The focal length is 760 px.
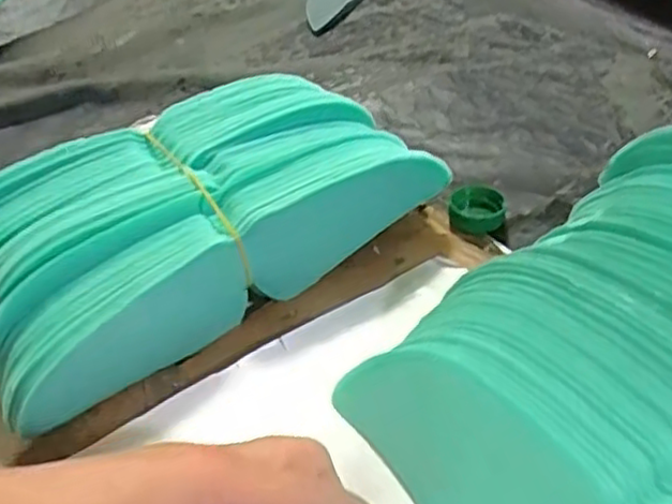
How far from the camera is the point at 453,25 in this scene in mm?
569

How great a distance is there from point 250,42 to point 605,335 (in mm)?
368

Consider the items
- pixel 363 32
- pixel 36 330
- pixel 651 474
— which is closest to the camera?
pixel 651 474

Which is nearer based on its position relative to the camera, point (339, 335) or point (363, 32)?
point (339, 335)

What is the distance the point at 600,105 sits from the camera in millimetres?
496

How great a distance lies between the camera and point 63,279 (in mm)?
338

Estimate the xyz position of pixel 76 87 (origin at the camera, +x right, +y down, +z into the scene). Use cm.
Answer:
(-18.2, -11.5, 53.0)

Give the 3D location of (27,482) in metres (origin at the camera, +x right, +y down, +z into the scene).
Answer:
(-0.082, 0.061, 0.202)

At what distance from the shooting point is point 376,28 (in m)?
0.565

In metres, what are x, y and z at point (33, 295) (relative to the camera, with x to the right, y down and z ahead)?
(-0.135, 0.019, 0.338)

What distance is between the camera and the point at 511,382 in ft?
1.021

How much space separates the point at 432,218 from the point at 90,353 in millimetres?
201

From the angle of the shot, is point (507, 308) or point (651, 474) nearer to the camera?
point (651, 474)

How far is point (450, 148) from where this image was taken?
1.579 feet

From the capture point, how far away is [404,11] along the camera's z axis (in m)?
0.587

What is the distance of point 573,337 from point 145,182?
0.700ft

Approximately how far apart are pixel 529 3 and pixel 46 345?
17.09 inches

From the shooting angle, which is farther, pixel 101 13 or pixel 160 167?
pixel 101 13

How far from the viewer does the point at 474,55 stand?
0.544 m

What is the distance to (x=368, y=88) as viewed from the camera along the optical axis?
514 millimetres

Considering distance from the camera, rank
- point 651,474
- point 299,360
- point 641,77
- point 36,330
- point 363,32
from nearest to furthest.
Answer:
point 651,474 → point 36,330 → point 299,360 → point 641,77 → point 363,32

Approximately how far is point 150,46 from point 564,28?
305mm

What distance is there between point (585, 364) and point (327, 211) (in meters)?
0.141
